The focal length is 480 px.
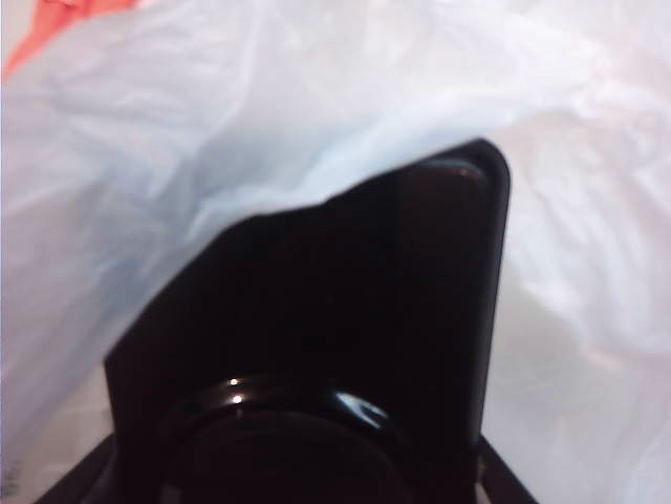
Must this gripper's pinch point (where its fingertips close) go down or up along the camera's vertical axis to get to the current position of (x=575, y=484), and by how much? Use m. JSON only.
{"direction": "down", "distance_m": 0.042}

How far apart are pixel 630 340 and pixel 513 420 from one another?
0.049 meters

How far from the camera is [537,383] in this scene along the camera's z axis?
0.174 metres

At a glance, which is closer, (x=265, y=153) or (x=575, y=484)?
(x=575, y=484)

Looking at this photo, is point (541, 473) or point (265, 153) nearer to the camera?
point (541, 473)

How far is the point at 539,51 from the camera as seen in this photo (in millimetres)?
195

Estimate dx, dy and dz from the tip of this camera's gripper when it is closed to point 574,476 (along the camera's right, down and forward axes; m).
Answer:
(0.088, 0.040, 0.068)

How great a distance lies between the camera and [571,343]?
0.170 meters

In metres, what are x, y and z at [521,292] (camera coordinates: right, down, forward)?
(0.069, 0.016, 0.182)

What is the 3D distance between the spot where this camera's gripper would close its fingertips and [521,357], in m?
0.112

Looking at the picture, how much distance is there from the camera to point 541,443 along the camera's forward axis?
0.561ft

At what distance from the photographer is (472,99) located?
0.201 m

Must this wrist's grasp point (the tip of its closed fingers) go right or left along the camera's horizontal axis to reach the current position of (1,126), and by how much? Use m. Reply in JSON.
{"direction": "left", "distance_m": 0.151}

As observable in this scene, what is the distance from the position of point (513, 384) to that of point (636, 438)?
0.134 ft

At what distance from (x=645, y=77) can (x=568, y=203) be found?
0.051m

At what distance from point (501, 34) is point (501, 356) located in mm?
134

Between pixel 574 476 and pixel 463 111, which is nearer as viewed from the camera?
pixel 574 476

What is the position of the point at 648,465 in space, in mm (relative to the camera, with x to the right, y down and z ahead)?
(98, 69, 152)

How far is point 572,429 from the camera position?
0.166 metres

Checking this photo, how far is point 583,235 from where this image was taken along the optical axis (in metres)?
0.175

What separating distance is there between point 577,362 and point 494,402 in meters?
0.033

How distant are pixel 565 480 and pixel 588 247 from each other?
0.082m

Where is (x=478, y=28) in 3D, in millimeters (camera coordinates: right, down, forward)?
(60, -97, 209)

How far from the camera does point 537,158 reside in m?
0.189

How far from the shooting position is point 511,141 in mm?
196
